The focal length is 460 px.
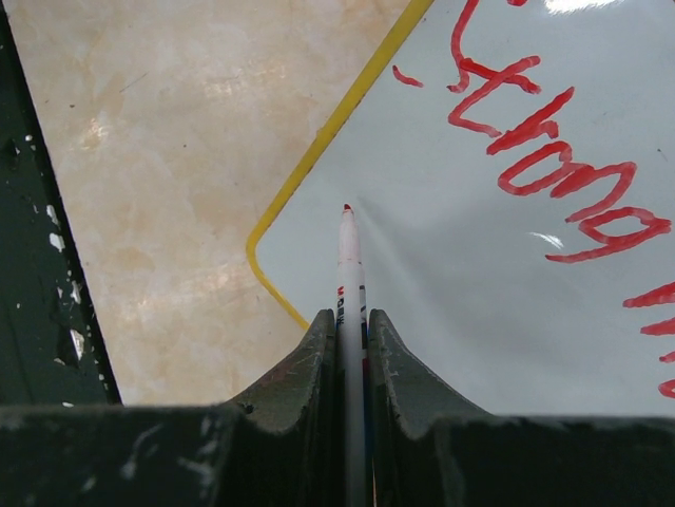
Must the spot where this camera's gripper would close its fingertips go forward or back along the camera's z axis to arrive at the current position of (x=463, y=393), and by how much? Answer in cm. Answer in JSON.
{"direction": "forward", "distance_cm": 6.0}

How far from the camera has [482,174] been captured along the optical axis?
15.4cm

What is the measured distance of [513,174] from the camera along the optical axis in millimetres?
147

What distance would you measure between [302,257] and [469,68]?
120 millimetres

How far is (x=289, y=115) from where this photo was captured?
283mm

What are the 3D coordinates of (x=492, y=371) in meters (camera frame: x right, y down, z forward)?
(0.067, 0.051, 0.193)

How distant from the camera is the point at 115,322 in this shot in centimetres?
27.8

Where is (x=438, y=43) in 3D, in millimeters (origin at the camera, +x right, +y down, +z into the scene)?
(32, -66, 141)

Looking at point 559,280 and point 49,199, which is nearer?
point 559,280

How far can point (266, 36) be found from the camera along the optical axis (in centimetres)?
28.5

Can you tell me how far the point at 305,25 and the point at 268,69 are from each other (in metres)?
0.036

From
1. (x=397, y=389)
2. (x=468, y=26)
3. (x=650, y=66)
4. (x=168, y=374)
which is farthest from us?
(x=168, y=374)

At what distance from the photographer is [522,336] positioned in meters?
0.176

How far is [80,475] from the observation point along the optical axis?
0.031 meters

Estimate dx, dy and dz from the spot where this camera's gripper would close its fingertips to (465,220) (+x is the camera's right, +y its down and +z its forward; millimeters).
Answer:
(41, -34, 17)

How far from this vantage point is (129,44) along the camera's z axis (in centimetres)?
28.5

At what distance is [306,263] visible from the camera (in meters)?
0.227

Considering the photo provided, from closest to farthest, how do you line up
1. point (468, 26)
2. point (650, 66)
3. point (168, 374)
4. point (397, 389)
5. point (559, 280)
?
point (397, 389) < point (650, 66) < point (468, 26) < point (559, 280) < point (168, 374)

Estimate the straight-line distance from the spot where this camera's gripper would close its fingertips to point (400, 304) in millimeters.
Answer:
61

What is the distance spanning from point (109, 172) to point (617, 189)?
0.881ft

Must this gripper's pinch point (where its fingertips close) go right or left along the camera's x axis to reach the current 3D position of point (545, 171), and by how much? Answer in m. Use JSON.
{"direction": "right", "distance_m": 0.060}

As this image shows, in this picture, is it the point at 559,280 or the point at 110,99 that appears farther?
the point at 110,99

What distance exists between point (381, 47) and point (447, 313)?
0.107m

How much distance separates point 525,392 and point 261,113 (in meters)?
0.214

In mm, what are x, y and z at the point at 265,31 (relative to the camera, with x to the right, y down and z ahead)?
(-44, -137, 285)
